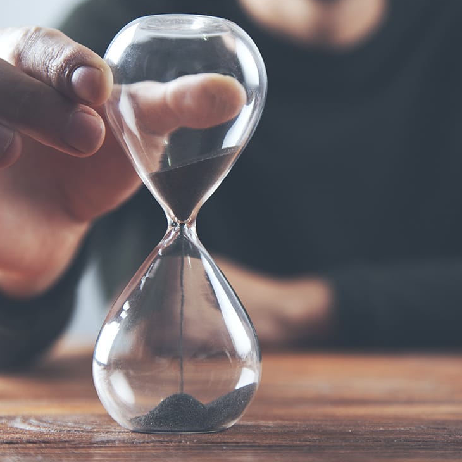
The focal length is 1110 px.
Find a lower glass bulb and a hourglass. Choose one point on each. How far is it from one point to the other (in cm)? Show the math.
Lower glass bulb: at (176, 344), depth ~ 39.4 cm
Hourglass: at (178, 282), depth ~ 40.3 cm
Difference in the image plane ~ 2.1 cm
Depth difference = 40.3 - 39.4 = 0.9 cm
Total distance = sqrt(difference in the image plane**2 + depth difference**2) = sqrt(2.1**2 + 0.9**2) = 2.3 cm
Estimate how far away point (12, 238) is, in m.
0.517
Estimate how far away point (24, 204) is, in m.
0.517
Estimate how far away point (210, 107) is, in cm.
39.4
